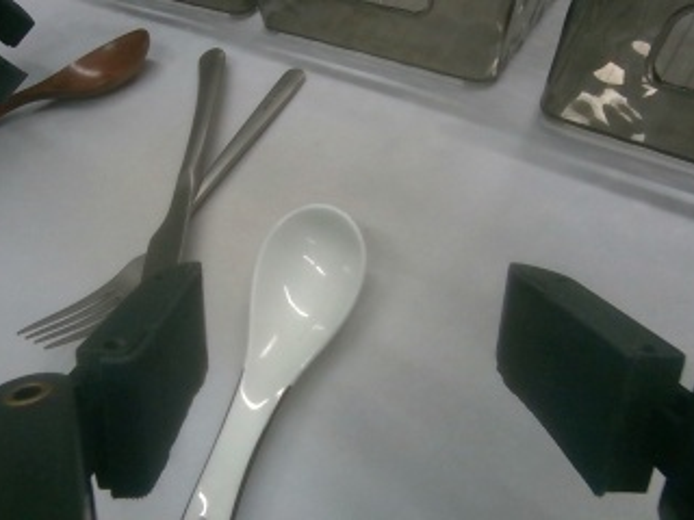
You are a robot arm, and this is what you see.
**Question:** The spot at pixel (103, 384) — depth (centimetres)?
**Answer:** 6.4

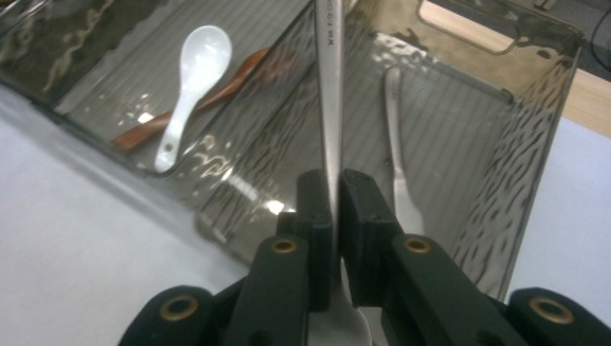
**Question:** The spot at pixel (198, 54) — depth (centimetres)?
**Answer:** 26.9

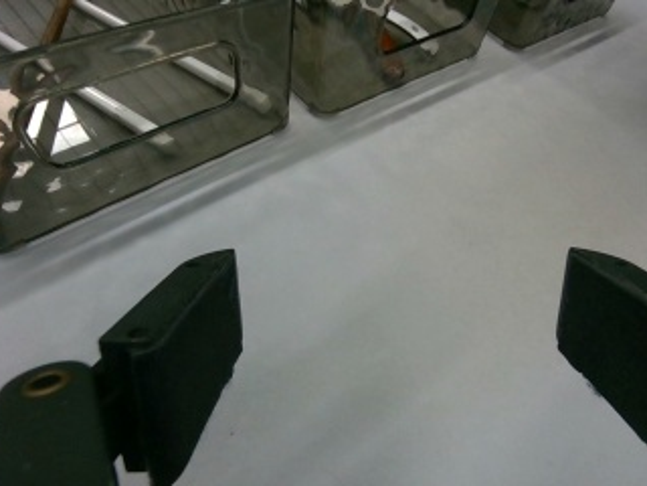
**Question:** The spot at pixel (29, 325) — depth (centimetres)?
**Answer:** 17.2

